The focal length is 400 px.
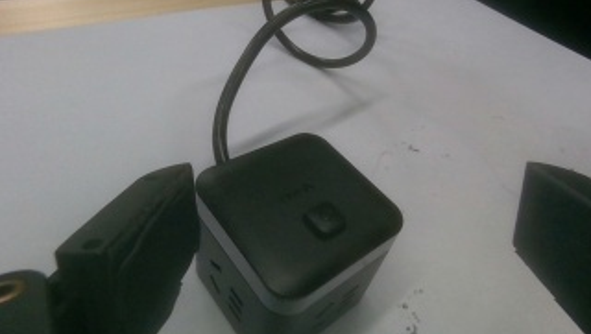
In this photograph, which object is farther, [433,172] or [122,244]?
[433,172]

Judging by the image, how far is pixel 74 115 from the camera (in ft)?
0.772

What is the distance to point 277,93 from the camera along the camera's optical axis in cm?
28.4

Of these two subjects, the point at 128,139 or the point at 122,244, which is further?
the point at 128,139

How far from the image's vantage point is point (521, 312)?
19.1 cm

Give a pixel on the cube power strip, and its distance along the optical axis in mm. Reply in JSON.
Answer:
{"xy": [296, 246], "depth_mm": 128}

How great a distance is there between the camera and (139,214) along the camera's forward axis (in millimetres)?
75

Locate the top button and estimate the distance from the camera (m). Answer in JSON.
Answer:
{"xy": [324, 222], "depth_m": 0.135}

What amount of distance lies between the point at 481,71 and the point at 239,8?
0.231 metres

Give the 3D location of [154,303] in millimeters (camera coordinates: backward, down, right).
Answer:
(-77, 26, -26)

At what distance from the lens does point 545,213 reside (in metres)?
0.086

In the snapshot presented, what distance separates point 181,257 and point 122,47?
0.810 ft

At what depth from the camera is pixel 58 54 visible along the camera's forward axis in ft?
0.893

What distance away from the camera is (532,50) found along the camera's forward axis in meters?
0.419

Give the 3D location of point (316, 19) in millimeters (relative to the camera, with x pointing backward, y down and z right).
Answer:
(-380, -141, 21)

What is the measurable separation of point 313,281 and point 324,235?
0.017 metres

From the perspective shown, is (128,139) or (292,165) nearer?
(292,165)

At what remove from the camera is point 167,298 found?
83mm

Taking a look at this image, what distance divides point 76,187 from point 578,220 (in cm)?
20.5
